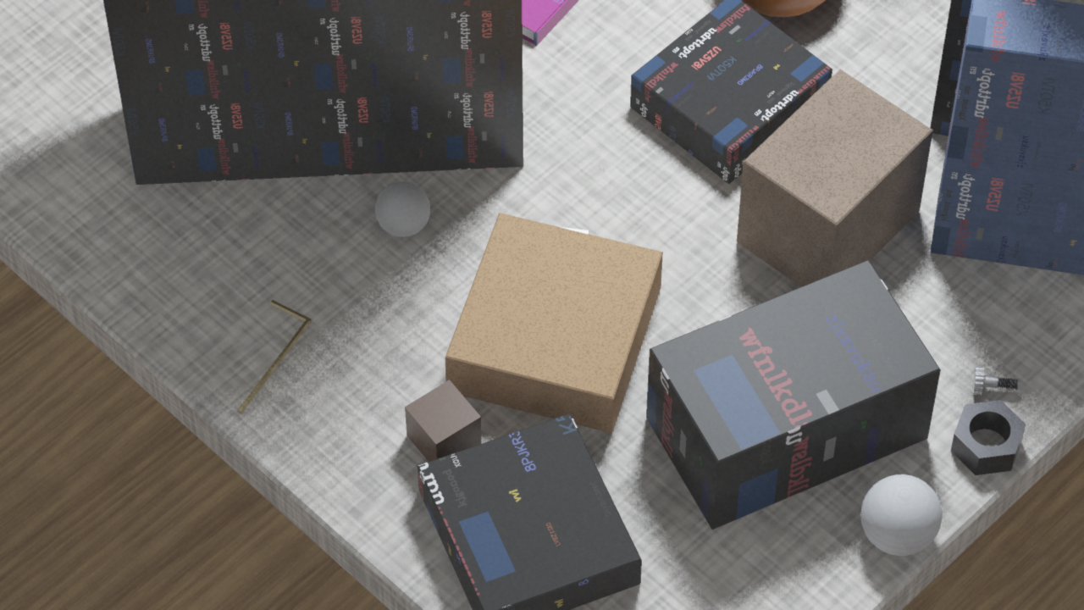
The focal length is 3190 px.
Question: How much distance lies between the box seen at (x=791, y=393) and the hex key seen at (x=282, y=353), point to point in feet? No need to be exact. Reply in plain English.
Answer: Estimated: 1 foot.

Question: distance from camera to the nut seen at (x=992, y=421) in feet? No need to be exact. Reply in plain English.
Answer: 5 feet or so.

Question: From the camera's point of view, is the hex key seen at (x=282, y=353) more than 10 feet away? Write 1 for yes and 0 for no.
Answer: 0

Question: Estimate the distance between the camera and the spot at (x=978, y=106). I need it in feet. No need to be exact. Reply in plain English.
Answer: Roughly 5 feet from the viewpoint.

